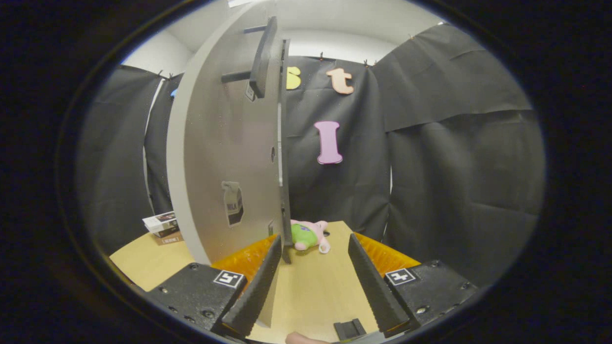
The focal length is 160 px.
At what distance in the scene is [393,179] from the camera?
36.59 inches

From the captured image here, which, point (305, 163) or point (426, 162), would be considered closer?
point (426, 162)

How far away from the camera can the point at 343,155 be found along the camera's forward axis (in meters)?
1.028

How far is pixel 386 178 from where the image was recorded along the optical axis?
981mm

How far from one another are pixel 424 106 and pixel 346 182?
0.741 metres

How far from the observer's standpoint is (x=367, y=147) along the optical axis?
100.2 centimetres

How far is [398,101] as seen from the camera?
74.1 centimetres

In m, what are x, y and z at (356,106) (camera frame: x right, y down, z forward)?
(0.343, -0.518, 0.969)

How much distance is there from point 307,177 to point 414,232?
0.800m

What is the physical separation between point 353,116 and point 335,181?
529 millimetres

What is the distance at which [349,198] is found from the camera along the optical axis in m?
1.060

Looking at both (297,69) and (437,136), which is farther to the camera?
(297,69)

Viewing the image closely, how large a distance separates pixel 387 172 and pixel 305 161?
1.874 ft

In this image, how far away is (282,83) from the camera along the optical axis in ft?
1.391

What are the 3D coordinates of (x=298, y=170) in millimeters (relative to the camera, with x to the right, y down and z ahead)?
(-49, -10, 1062)

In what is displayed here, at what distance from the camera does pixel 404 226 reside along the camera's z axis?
0.786 meters

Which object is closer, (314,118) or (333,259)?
(333,259)
